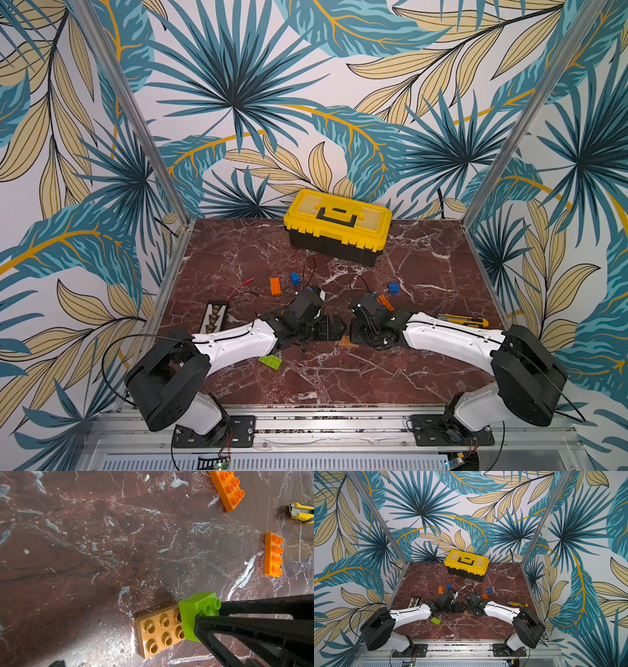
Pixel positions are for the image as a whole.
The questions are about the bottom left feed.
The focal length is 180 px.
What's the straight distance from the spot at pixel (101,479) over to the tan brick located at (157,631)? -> 13 centimetres
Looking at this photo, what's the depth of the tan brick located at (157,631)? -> 16 centimetres
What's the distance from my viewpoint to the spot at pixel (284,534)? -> 34 centimetres
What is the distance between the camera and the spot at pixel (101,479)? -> 15 centimetres
